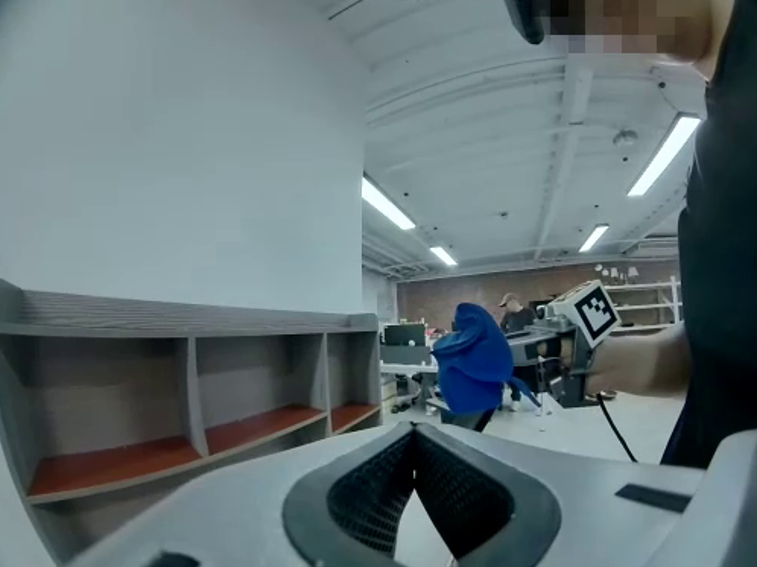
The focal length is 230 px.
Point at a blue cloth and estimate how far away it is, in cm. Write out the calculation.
Pixel: (473, 356)
Edges: (440, 383), (509, 348)
Size in the image = √((509 − 440)² + (383 − 348)²) = 77 px
Actual size ≈ 9.3 cm
Distance = focal length × actual size / size in the image = 230 × 9.3 / 77 = 27.8 cm
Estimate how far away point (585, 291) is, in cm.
24.8
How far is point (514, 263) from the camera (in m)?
4.243
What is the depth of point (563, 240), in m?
3.638
